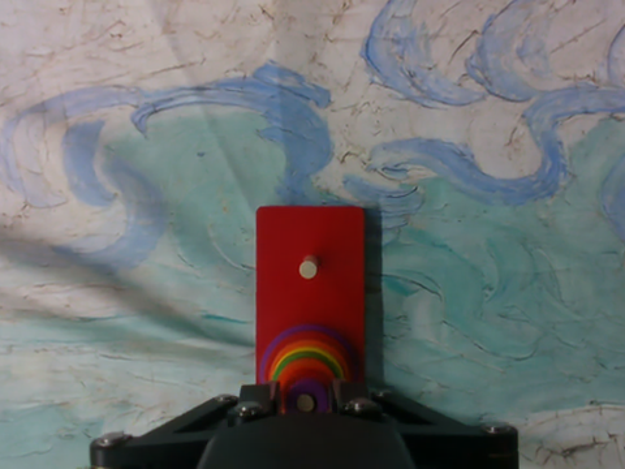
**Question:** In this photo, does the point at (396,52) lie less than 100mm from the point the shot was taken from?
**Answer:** No.

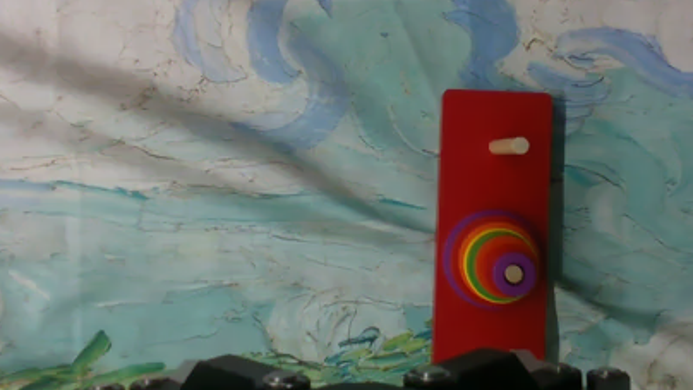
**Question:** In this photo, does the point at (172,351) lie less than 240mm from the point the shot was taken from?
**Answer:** No.

